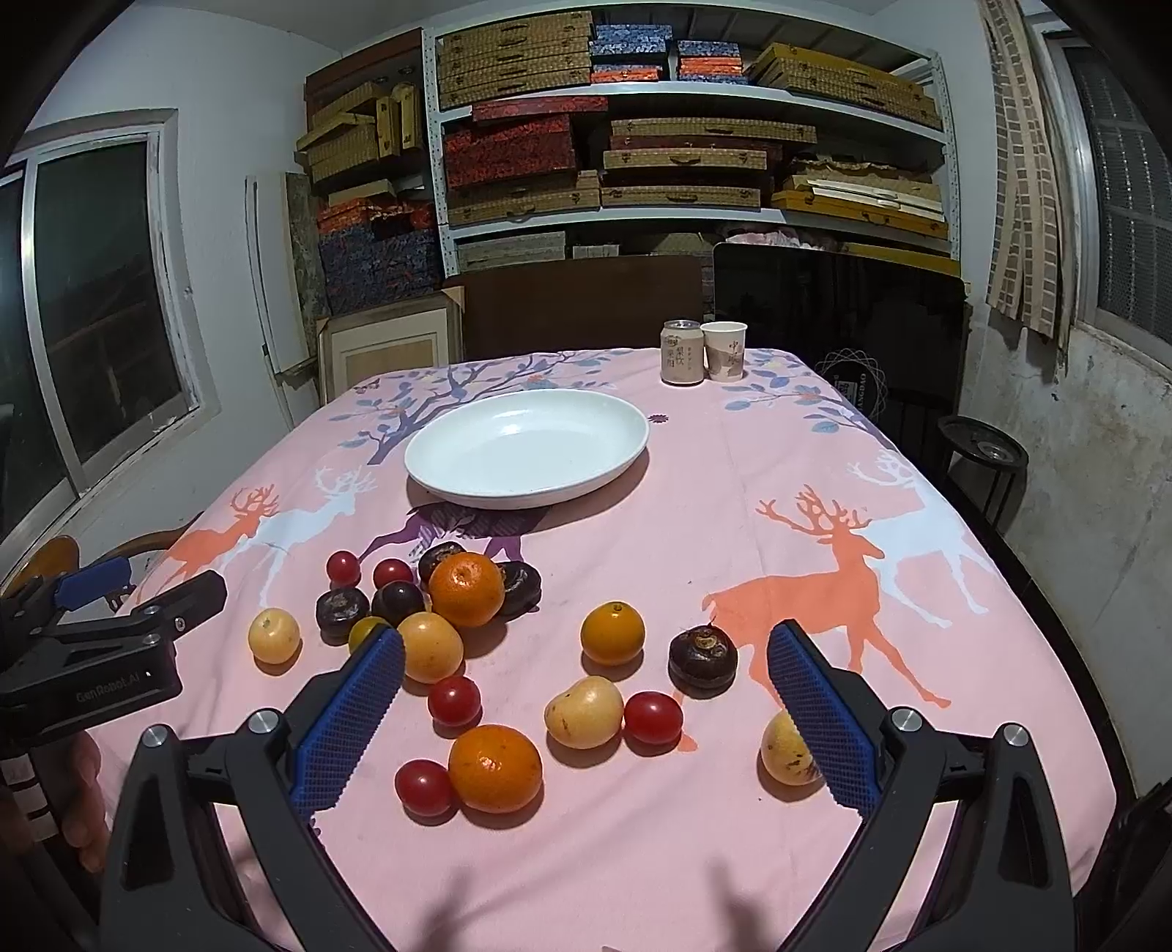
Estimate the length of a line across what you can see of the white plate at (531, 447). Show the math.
True span ~ 25.0 cm
Edges: (406, 466), (647, 432)
Apparent span = sqrt((647 - 406)**2 + (466 - 432)**2) = 243 px
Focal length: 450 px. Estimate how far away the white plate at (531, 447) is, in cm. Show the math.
Distance = focal length * true span / apparent span = 450 * 25.0 / 243 = 46.3 cm
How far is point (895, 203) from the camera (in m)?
1.047
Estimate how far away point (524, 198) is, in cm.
125.7
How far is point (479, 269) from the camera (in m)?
1.443
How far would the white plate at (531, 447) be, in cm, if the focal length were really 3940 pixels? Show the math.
Distance = focal length * true span / apparent span = 3940 * 25.0 / 243 = 405.3 cm
